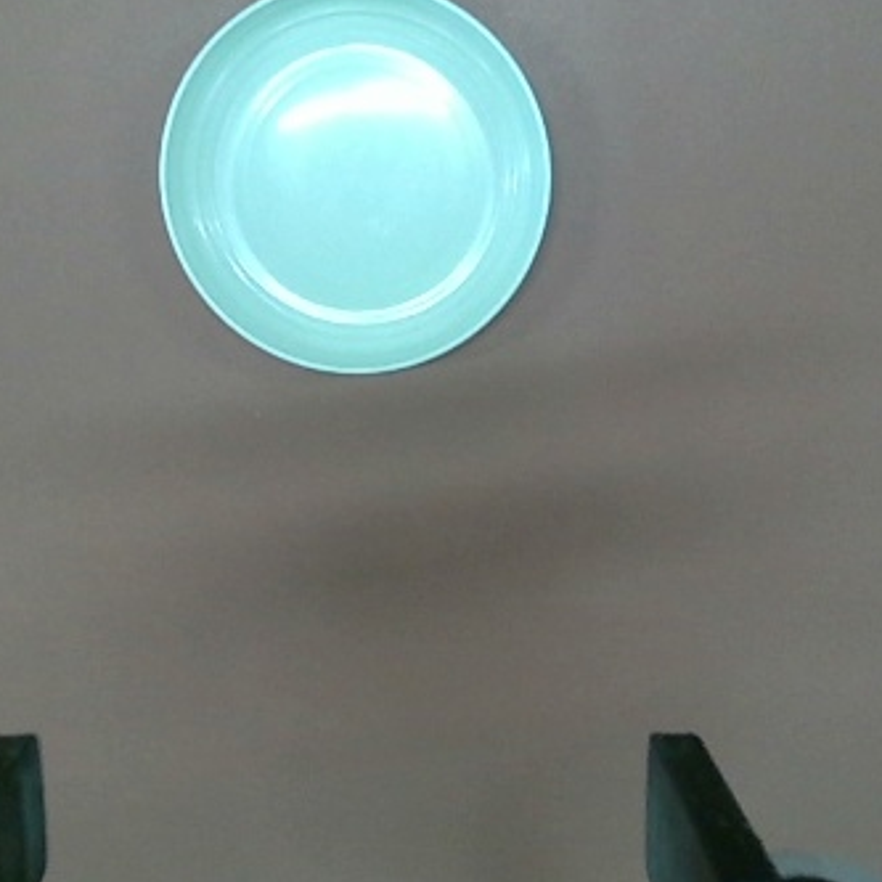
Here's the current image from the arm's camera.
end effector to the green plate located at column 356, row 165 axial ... 38 centimeters
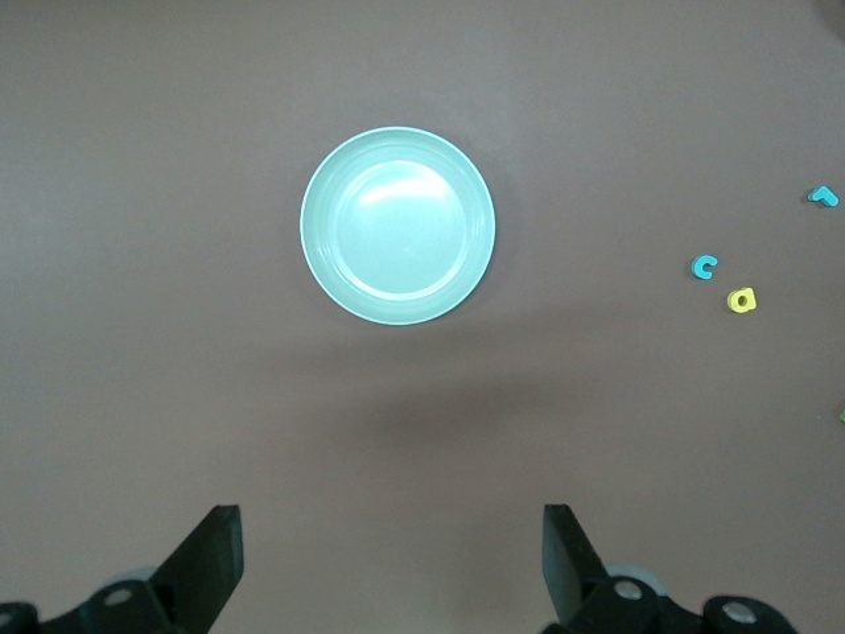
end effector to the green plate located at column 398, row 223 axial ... 38 centimeters
